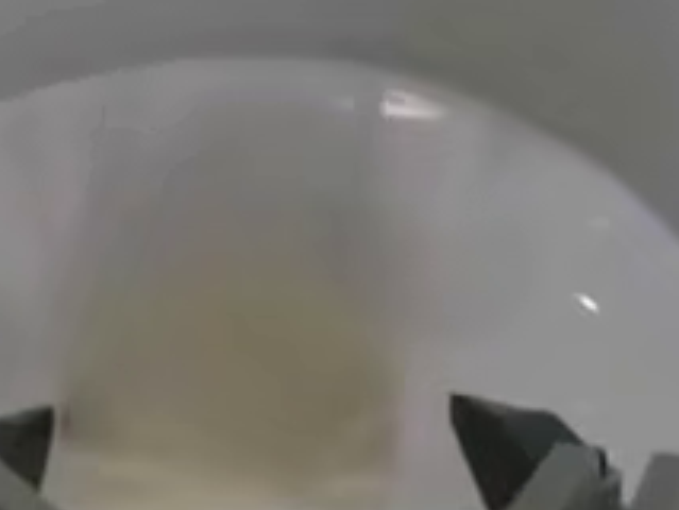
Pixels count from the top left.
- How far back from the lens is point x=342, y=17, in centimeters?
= 26.5
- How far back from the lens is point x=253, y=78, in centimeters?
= 24.1
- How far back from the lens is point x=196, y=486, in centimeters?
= 25.5
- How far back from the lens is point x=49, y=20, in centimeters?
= 24.2
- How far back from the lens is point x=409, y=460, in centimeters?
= 27.2
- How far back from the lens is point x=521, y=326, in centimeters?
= 27.6
